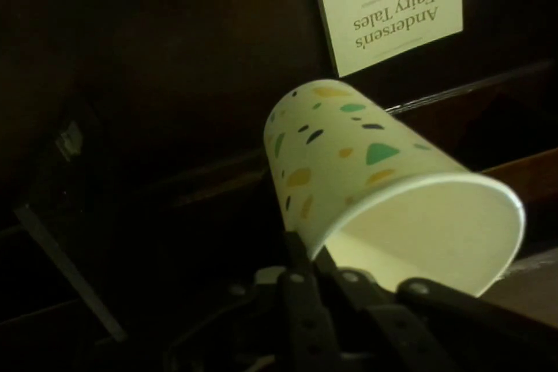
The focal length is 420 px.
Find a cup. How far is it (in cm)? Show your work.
Position in the image: (409, 217)
Edges: (264, 130), (496, 278)
Span in the image = √((496 − 264)² + (278 − 130)²) = 275 px
Real span ≈ 12.7 cm
Distance from the camera = focal length × real span / span in the image = 420 × 12.7 / 275 = 19.4 cm
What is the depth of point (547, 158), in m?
0.377
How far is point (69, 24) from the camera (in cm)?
38.8
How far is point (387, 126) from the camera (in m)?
0.171
